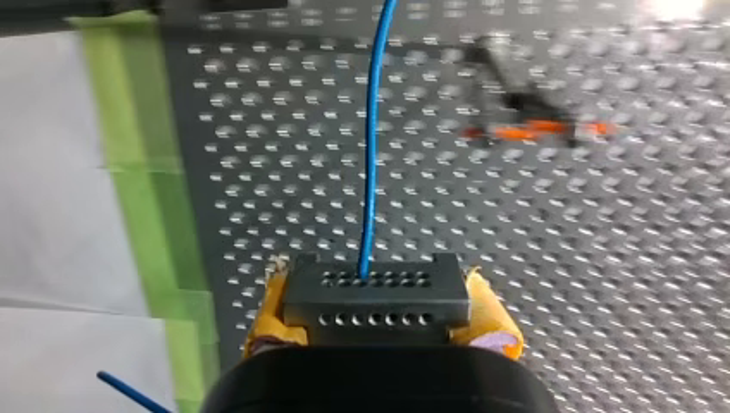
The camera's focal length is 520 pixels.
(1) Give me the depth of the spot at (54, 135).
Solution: 34.4 centimetres
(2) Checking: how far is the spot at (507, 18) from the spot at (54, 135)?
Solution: 29.4 centimetres
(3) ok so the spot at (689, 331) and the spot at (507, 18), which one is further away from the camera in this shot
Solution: the spot at (689, 331)
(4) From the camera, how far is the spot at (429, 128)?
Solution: 31.4 centimetres
